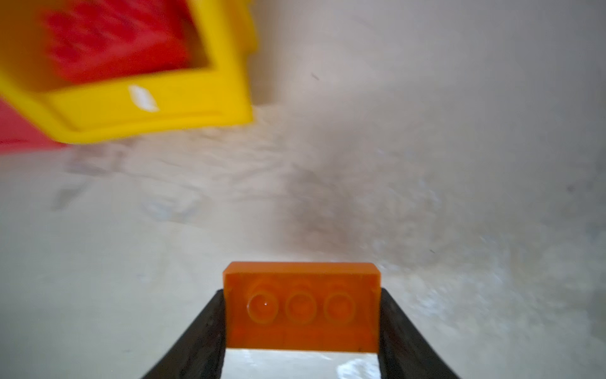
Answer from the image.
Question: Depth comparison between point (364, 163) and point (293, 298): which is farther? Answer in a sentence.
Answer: That's point (364, 163).

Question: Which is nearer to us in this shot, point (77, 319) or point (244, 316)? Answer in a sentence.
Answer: It's point (244, 316).

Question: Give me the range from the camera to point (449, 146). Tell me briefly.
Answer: About 0.131 meters from the camera.

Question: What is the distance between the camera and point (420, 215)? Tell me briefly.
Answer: Roughly 0.133 meters from the viewpoint.

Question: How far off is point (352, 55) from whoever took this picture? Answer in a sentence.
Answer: That's 0.139 meters.

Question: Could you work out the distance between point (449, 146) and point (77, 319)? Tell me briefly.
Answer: 0.287 meters or so.

